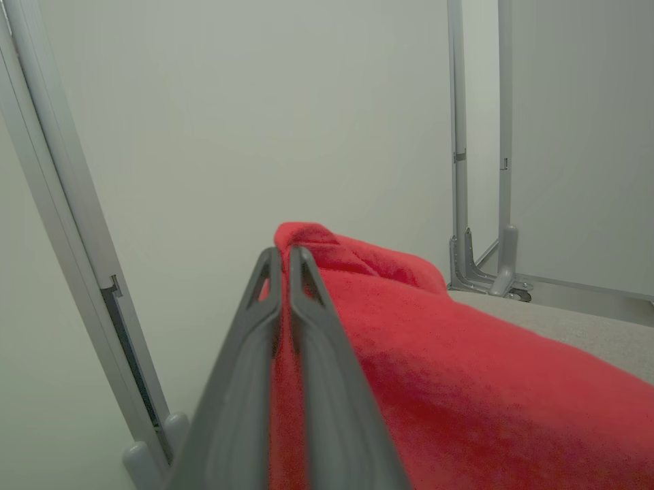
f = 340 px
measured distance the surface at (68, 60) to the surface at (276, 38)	32cm
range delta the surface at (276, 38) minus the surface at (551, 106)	-29cm
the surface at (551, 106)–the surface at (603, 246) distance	37cm
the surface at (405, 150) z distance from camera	85cm
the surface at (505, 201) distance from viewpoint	99cm
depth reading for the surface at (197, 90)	46cm
